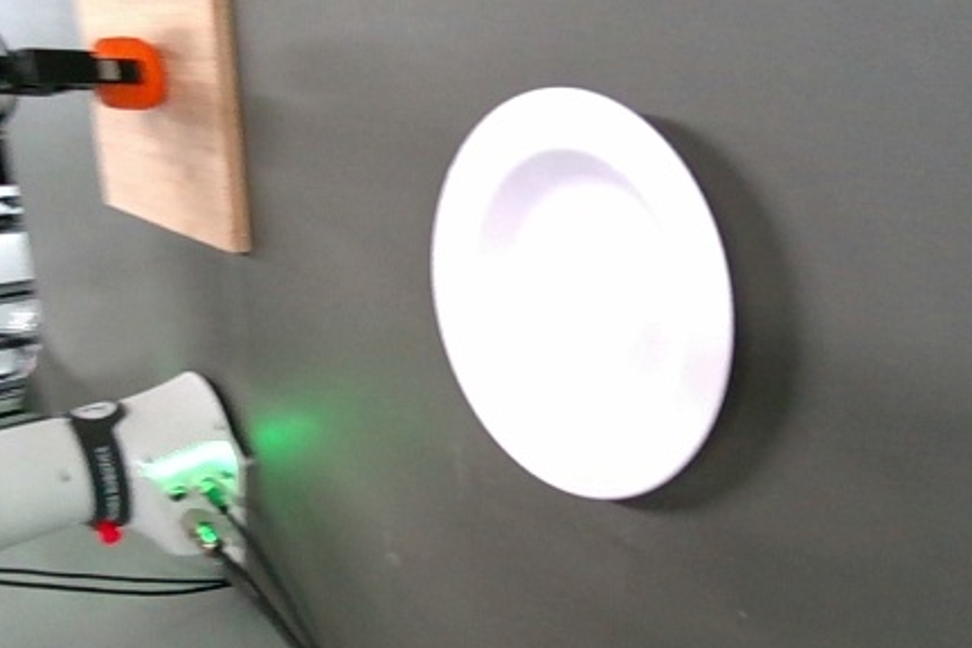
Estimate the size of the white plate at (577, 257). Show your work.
Real size: about 21.3 cm
Edge pixels: (545, 91), (620, 498)
Size in the image = sqrt((620 - 545)^2 + (498 - 91)^2) = 414 px
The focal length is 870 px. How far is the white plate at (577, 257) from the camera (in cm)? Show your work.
Depth = focal length * real size / size in the image = 870 * 21.3 / 414 = 44.8 cm
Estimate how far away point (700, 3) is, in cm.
39.8
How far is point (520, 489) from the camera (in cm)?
58.0
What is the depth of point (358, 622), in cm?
80.6
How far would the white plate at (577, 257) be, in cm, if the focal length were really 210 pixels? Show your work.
Depth = focal length * real size / size in the image = 210 * 21.3 / 414 = 10.8 cm
